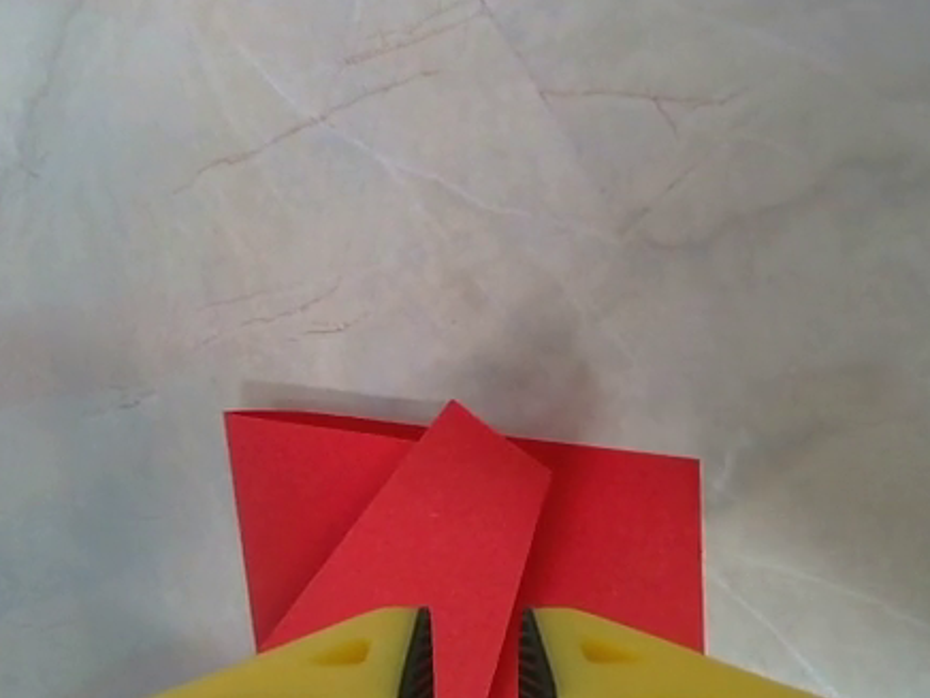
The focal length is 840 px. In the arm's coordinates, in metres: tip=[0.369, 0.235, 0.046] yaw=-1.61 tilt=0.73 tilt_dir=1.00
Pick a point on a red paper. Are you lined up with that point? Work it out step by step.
Red paper: pixel (615, 545)
Where the gripper would land if lowered straight down: (618, 556)
Error right in the picture: about 0.000 m
Error up in the picture: about 0.001 m
Picture right, in the arm's axes = (cos(yaw), sin(yaw)) = (cos(-1.61), sin(-1.61)) = (-0.039, -0.999)
Picture up, in the arm's axes = (-sin(yaw), cos(yaw)) = (0.999, -0.039)
Move = error right * picture right + error up * picture up = 0.000 * (-0.039, -0.999) + 0.001 * (0.999, -0.039) = (0.001, 0.000) m
New position = tip + move = (0.369, 0.235) + (0.001, 0.000) = (0.370, 0.235) m
Distance to move = sqrt(0.001^2 + 0.000^2) = 0.001 m
Lined up (within 0.02 m)? 0.001 < 0.02, so yes
